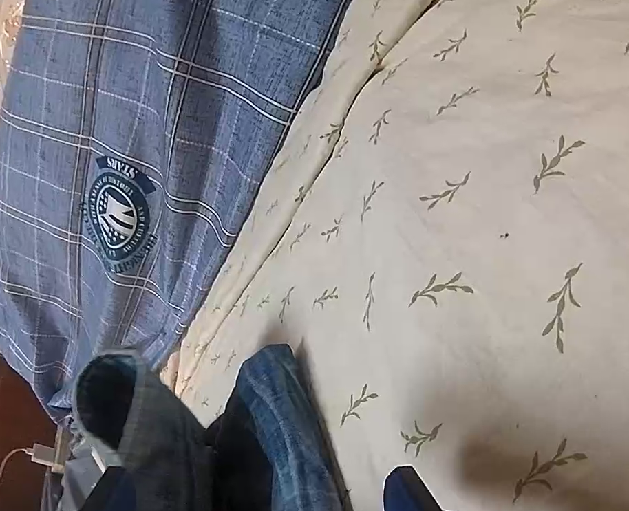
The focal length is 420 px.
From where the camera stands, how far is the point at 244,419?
0.24 metres

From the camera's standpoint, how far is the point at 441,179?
0.19 metres

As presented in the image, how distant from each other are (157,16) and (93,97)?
146 millimetres

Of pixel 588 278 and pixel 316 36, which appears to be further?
pixel 316 36

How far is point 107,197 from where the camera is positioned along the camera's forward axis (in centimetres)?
52.9

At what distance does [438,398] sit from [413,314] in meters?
0.04

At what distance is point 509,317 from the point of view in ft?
0.45

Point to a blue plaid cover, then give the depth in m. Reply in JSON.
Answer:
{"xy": [165, 78], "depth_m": 0.431}

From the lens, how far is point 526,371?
0.408ft

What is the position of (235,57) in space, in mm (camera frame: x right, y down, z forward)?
(-76, -218, 417)

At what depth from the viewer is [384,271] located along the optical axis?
205 mm

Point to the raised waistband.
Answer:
(145,422)

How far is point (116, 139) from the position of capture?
0.49 m

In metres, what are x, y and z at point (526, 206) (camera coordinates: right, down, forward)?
(0.080, -0.022, 0.146)

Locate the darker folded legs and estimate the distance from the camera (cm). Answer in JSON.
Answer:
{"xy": [296, 491], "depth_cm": 18.2}

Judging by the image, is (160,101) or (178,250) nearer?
(160,101)

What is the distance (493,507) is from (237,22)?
1.506ft

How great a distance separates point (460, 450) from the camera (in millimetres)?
133

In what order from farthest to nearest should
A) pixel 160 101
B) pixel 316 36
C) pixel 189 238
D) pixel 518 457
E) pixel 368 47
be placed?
pixel 189 238
pixel 160 101
pixel 316 36
pixel 368 47
pixel 518 457

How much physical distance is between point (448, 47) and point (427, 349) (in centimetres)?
17.6
